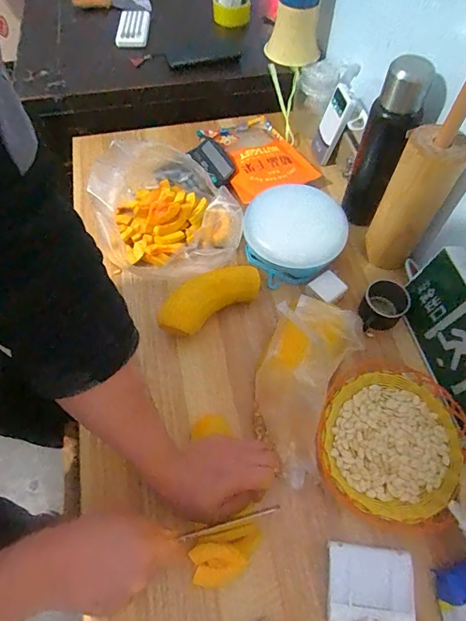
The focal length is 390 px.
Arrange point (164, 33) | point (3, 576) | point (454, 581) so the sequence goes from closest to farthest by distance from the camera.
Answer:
point (3, 576), point (454, 581), point (164, 33)

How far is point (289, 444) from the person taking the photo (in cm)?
51.2

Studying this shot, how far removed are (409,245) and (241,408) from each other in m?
0.384

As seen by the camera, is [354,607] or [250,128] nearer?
[354,607]

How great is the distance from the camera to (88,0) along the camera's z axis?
1.020 meters

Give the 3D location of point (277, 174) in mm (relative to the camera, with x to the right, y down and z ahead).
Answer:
(89, -275, 773)

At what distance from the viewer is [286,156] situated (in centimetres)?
81.6

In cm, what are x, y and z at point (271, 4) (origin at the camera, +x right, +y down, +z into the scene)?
(12.7, -101.0, 124.6)

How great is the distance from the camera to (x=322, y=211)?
0.686 metres

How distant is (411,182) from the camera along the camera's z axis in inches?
22.04

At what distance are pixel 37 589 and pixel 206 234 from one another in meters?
0.507

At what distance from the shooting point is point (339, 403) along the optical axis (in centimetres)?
56.1

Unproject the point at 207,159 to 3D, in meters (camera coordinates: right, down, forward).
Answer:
(-0.053, -0.318, 0.816)

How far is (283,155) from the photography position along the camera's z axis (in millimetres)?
814

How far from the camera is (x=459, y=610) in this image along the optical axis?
0.453 metres

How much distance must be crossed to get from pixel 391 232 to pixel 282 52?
0.721 m

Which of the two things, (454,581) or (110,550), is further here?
(454,581)

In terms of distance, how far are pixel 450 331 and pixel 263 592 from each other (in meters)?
0.420

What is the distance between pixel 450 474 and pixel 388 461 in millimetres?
84

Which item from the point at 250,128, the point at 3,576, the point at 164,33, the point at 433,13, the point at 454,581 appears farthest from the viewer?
the point at 164,33

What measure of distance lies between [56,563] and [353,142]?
0.790 meters

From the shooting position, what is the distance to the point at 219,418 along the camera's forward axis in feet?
1.889
